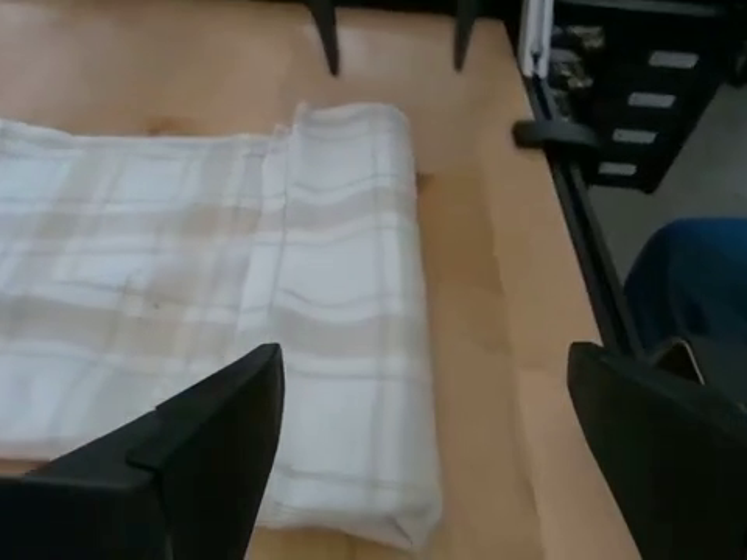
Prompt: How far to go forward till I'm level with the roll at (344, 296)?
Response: 104 mm

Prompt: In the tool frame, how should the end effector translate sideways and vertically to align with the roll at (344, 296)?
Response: 24 mm left, 23 mm down

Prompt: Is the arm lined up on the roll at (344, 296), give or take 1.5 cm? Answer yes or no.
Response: No

